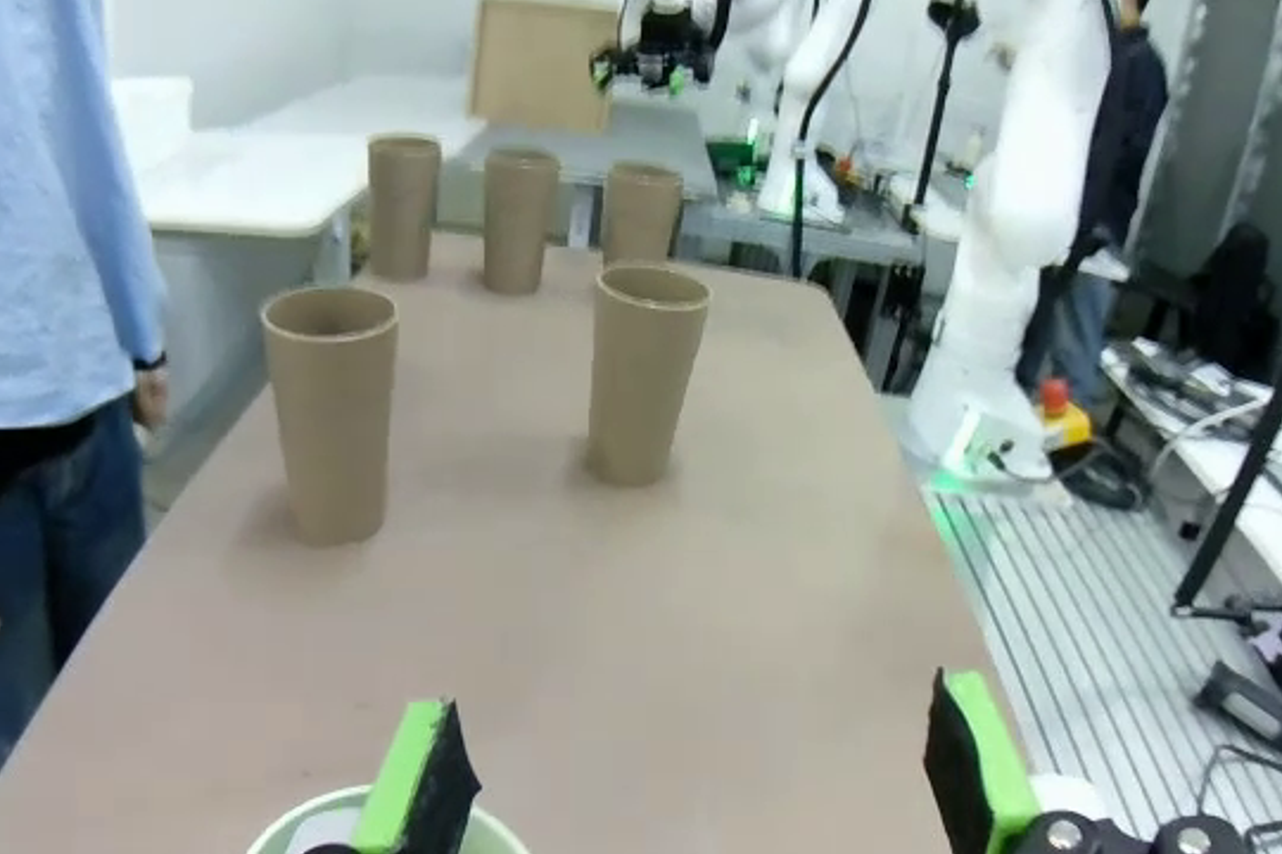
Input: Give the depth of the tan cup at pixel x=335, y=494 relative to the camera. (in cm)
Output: 55.8 centimetres.
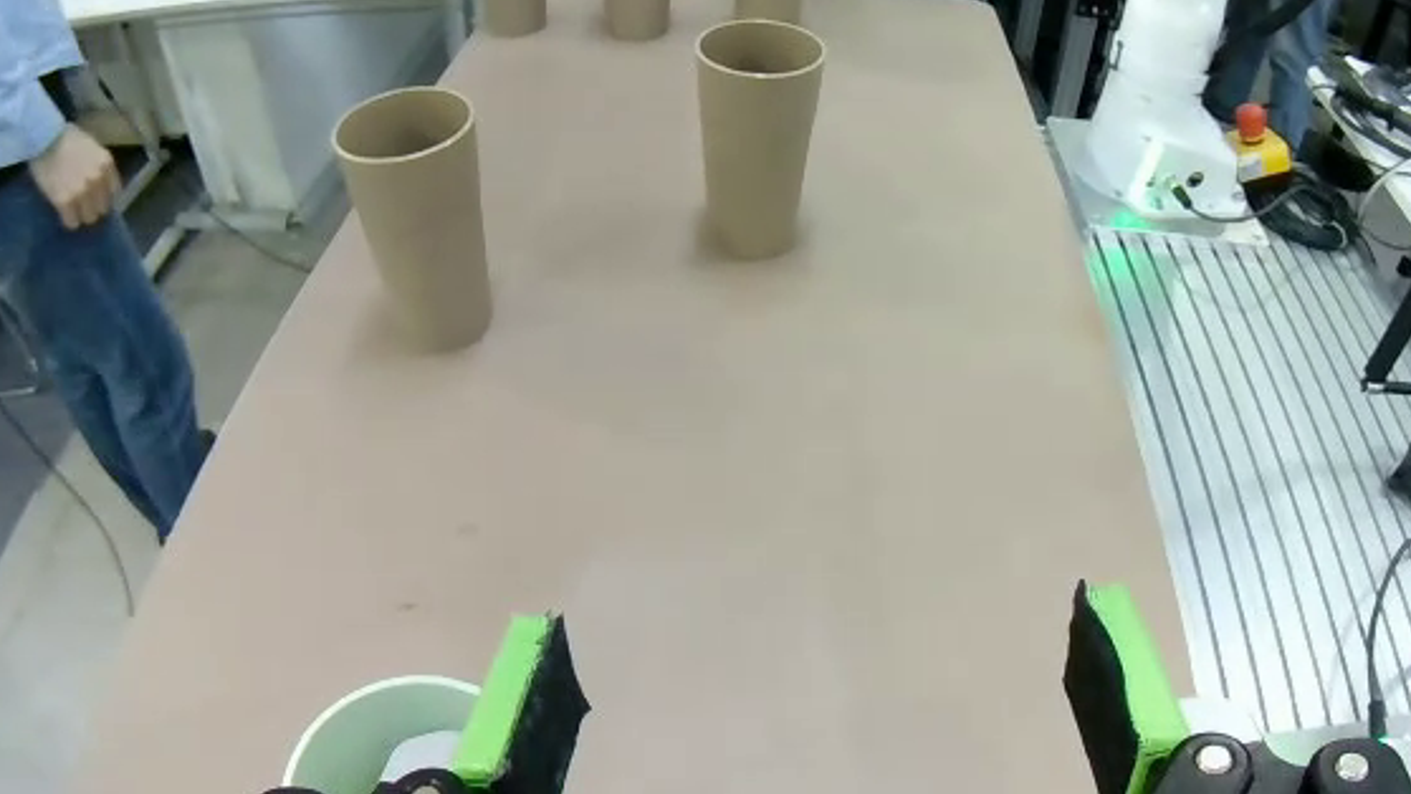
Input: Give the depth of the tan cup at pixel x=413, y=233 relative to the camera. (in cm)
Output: 52.9 centimetres.
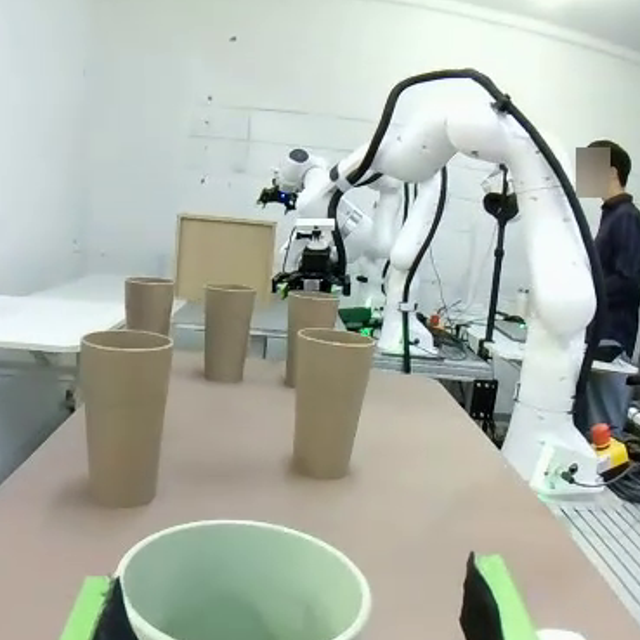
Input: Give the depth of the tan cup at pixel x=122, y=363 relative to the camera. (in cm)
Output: 54.4 centimetres.
